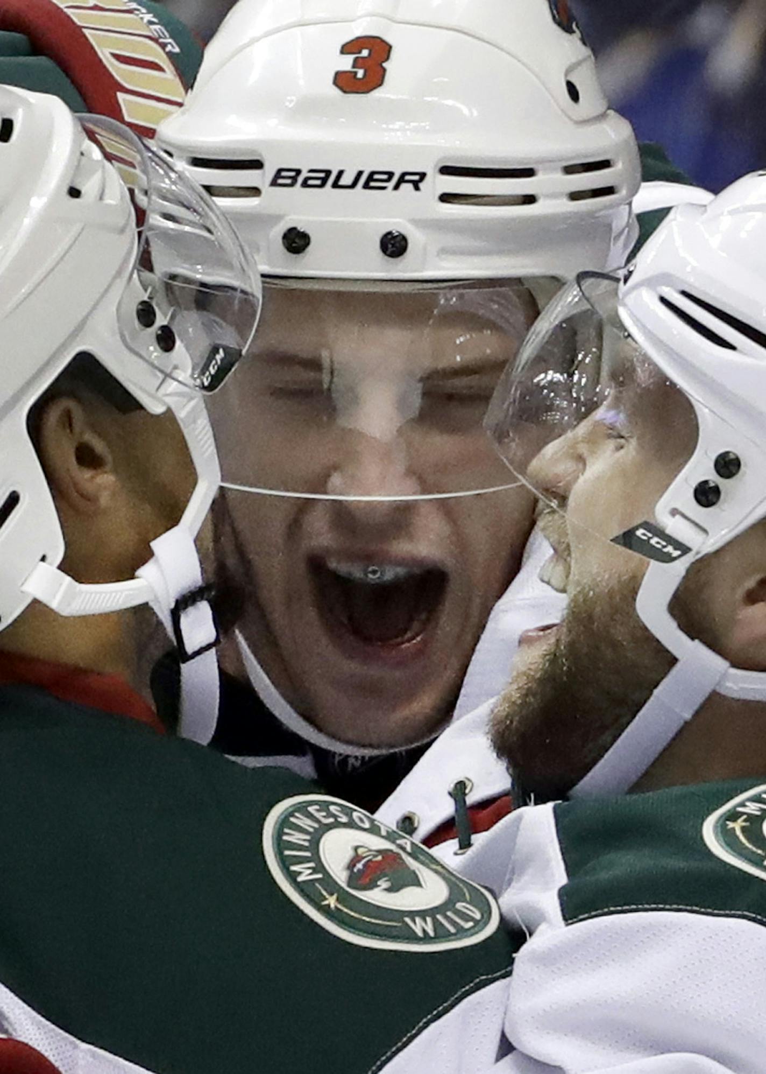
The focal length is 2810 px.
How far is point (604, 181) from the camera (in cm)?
156.0
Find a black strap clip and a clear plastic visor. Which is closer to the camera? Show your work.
Black strap clip: at (178, 629), depth ≈ 124.4 cm
Clear plastic visor: at (374, 389), depth ≈ 155.2 cm
Comparison: 124.4 < 155.2
Answer: black strap clip
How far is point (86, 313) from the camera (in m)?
1.190
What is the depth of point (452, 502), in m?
1.587
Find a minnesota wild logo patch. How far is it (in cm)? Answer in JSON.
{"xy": [370, 878], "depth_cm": 113.6}
